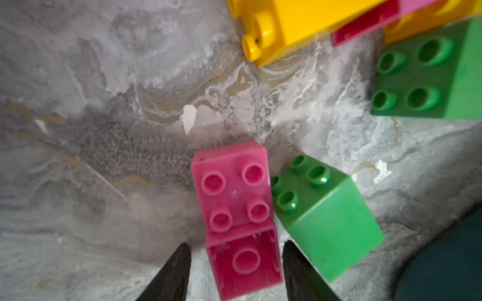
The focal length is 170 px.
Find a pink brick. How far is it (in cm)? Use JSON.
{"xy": [230, 169], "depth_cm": 6.8}
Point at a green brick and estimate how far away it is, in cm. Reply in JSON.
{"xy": [322, 210], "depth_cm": 6.8}
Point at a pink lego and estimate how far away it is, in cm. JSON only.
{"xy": [389, 11], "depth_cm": 5.8}
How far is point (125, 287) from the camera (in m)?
0.098
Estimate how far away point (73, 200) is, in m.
0.082
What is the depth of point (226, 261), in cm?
7.7
